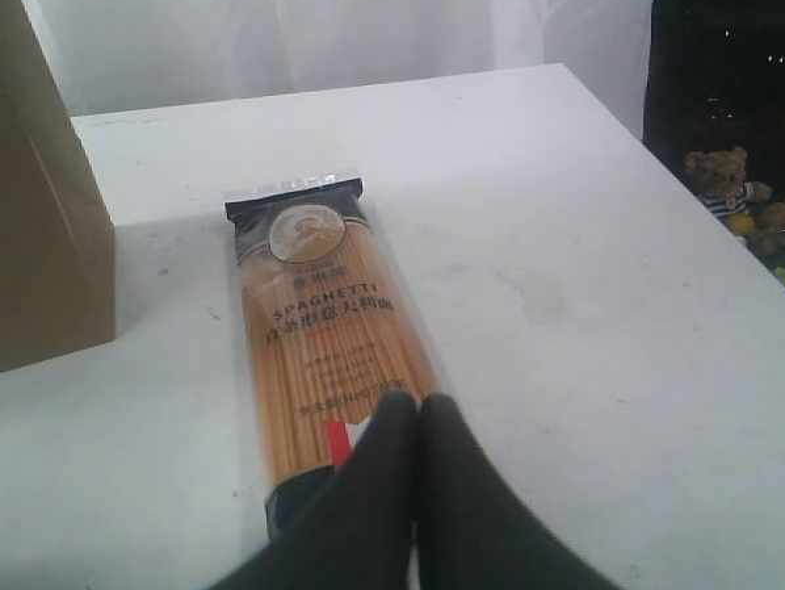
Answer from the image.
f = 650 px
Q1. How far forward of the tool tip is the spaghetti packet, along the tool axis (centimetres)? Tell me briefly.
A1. 19.9 centimetres or so.

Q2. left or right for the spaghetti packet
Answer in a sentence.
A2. It's left for the spaghetti packet.

